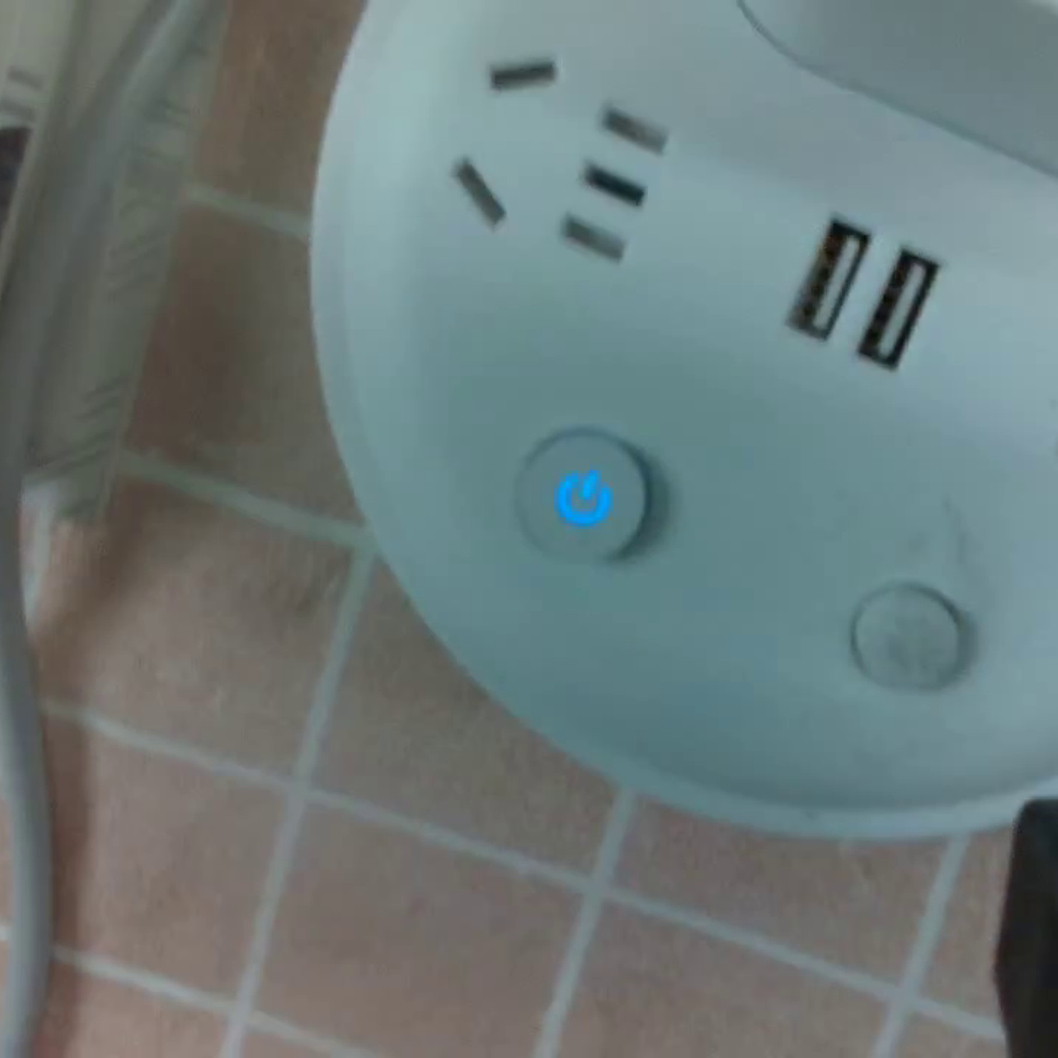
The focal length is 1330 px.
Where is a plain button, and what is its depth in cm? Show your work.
Pixel: (911, 635)
Edge pixels: (851, 633), (970, 641)
Size in pixels = √((970 − 851)² + (641 − 633)²) = 119 px
True size ≈ 1.5 cm
Distance = focal length × true size / size in pixels = 1330 × 1.5 / 119 = 16.8 cm
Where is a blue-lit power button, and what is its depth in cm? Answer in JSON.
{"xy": [582, 501], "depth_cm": 16.3}
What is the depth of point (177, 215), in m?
0.188
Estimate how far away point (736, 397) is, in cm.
16.0
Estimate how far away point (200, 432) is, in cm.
19.4
